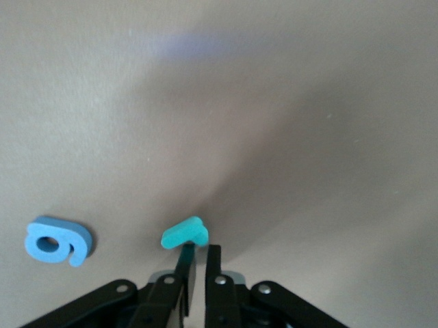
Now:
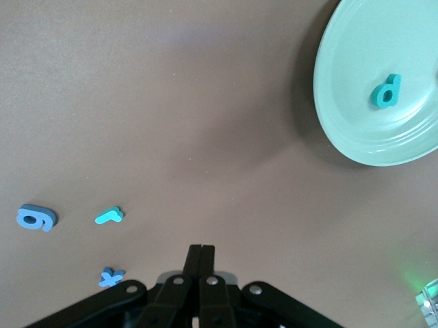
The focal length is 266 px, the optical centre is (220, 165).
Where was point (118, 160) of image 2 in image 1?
[207, 124]
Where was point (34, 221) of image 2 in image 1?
[55, 246]
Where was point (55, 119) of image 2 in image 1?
[97, 42]
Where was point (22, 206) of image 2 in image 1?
[35, 219]
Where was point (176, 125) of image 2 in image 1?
[314, 50]
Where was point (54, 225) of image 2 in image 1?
[89, 254]
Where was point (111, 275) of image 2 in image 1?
out of view
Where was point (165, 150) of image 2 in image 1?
[291, 101]
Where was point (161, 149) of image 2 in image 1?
[282, 100]
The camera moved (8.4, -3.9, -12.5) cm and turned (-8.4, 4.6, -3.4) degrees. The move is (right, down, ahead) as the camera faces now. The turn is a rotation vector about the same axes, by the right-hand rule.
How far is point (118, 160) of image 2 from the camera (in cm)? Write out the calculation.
In image 1: (207, 124)
Lens distortion: small
With the camera's turn undone = (207, 124) rotated by (8.4, -4.6, 3.4) degrees = (188, 81)
Disparity in y = 81 - 160 = -79 px
Pixels from centre = 81 - 165 = -84 px
Depth = (focal length * move down - pixels from centre * move ahead) / disparity = (266 * (-3.9) - (-84) * (-12.5)) / (-79) = (-1037.4 - 1050) / (-79) = -2087.4 / (-79) = 26.4 cm
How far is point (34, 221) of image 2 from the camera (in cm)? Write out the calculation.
In image 1: (55, 246)
Lens distortion: small
With the camera's turn undone = (55, 246) rotated by (8.4, -4.6, 3.4) degrees = (26, 198)
Disparity in y = 198 - 221 = -23 px
Pixels from centre = 198 - 165 = 33 px
Depth = (focal length * move down - pixels from centre * move ahead) / disparity = (266 * (-3.9) - 33 * (-12.5)) / (-23) = (-1037.4 - (-412.5)) / (-23) = -624.9 / (-23) = 27.2 cm
